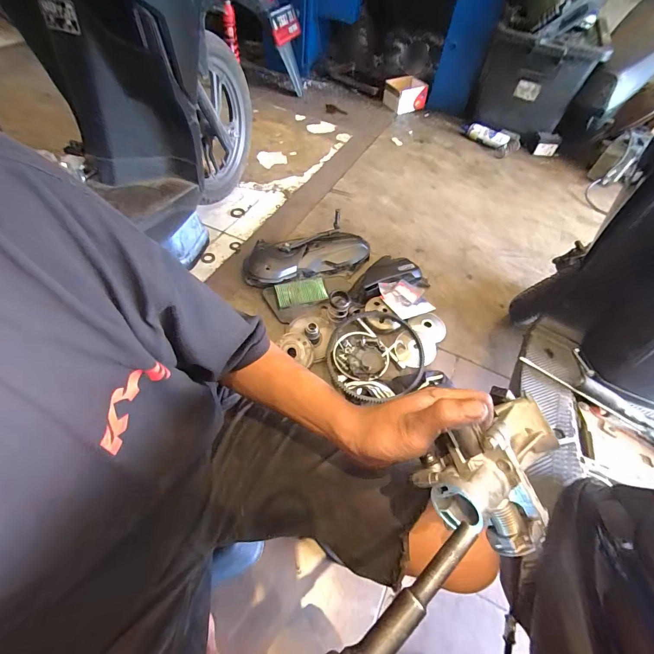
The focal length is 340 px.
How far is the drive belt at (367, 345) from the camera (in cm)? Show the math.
Edges: (325, 357), (425, 357)
Physical size ≈ 28.2 cm
Size in the image = 425 - 325 = 100 px
Distance from the camera = focal length × physical size / size in the image = 340 × 28.2 / 100 = 95.9 cm
